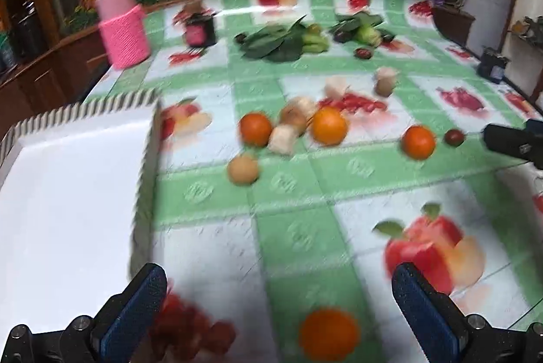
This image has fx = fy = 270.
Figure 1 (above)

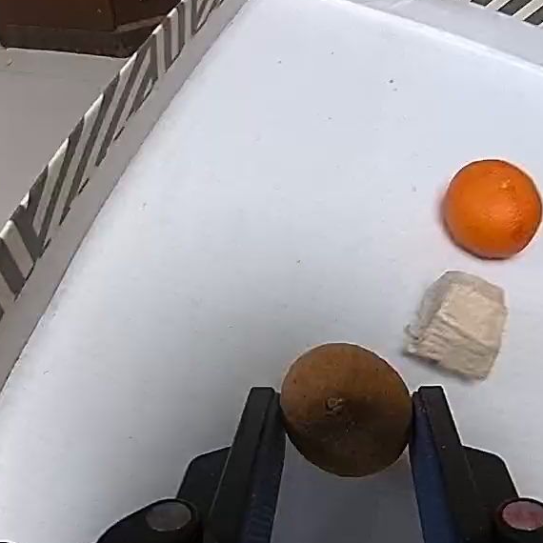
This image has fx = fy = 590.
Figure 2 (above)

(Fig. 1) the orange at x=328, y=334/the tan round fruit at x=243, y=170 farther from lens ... the tan round fruit
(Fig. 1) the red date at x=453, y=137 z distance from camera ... 23.7 centimeters
